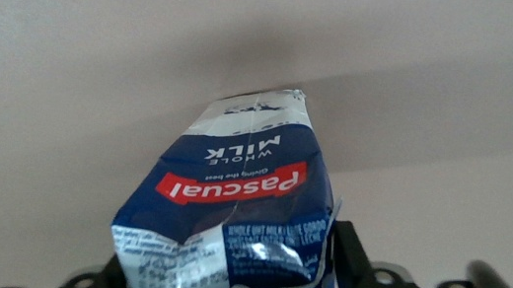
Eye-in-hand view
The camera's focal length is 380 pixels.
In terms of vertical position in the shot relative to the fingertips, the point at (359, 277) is further down.
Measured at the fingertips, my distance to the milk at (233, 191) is 4.5 cm.
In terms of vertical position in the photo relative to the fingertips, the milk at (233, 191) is further up.
